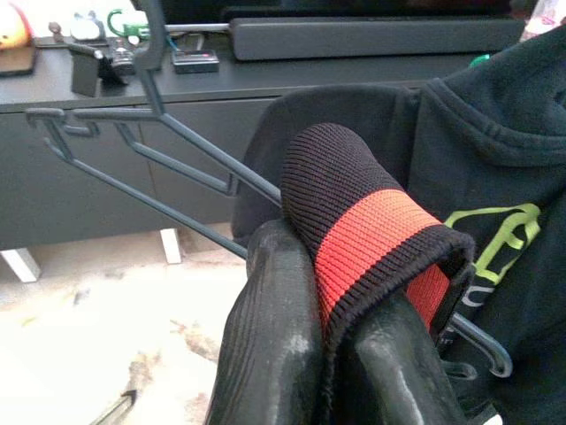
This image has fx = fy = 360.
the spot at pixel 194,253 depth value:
1.14 m
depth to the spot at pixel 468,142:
0.22 m
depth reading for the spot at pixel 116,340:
0.90 m
